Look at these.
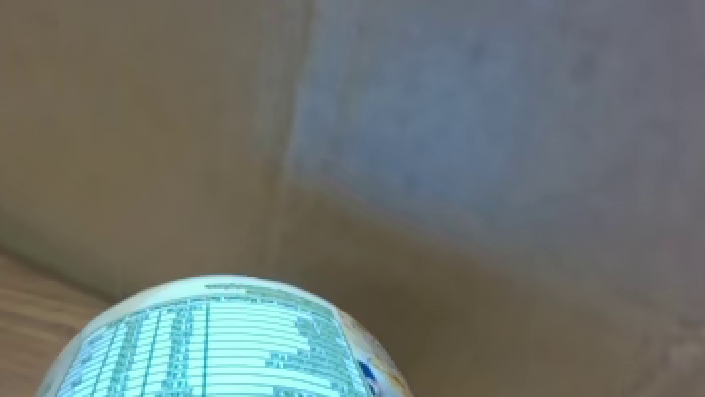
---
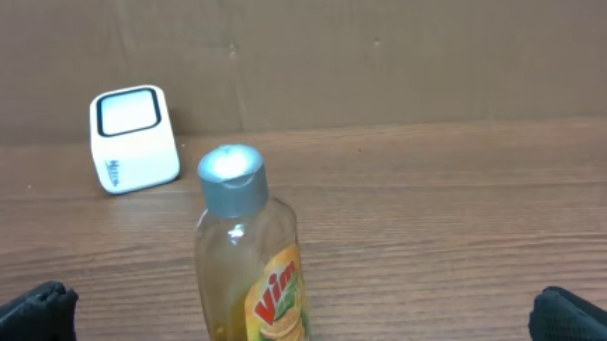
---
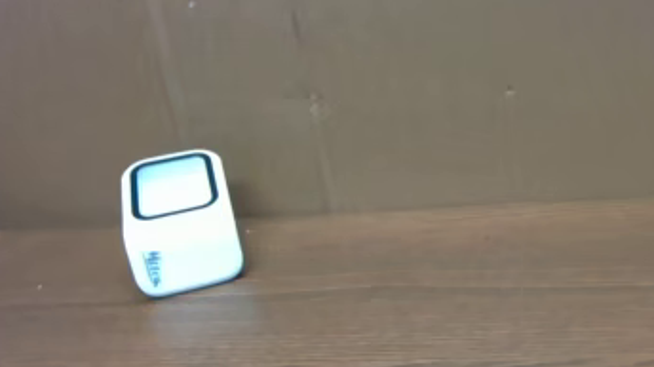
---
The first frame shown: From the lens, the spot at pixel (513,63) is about 7 in away.
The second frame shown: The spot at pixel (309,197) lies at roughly 19 in from the camera.
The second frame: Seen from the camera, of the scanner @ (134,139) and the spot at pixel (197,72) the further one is the spot at pixel (197,72).
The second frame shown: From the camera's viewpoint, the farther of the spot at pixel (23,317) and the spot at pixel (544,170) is the spot at pixel (544,170).
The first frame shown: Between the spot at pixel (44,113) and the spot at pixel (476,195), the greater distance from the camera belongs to the spot at pixel (44,113).
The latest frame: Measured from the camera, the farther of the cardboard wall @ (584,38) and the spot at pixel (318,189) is the spot at pixel (318,189).
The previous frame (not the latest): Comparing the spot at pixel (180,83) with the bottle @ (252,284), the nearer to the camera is the bottle @ (252,284).
